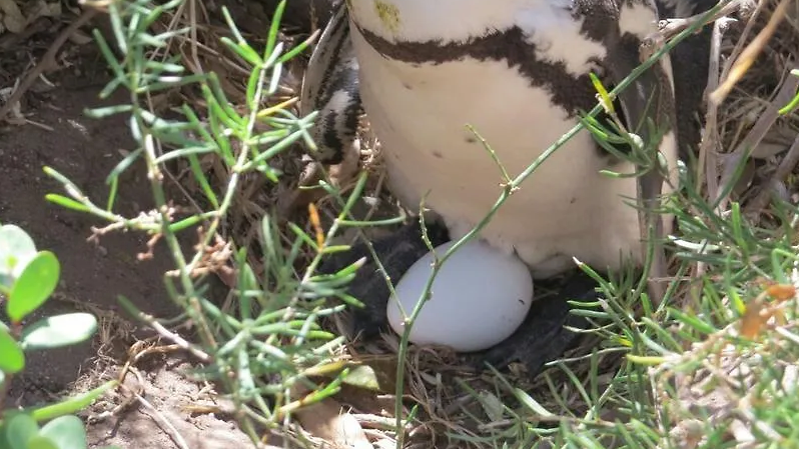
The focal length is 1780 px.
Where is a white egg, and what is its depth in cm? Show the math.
Pixel: (465, 298)
Opposite edges: (386, 313), (531, 284)
Size in pixels = √((531 - 386)² + (313 - 284)²) = 148 px
Real size ≈ 7.5 cm
Depth = focal length · real size / size in pixels = 1780 · 7.5 / 148 = 90.2 cm
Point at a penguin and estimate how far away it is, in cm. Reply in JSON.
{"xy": [491, 59], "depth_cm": 82.5}
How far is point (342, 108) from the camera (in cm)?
95.8
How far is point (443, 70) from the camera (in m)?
0.826
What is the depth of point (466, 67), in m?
0.824
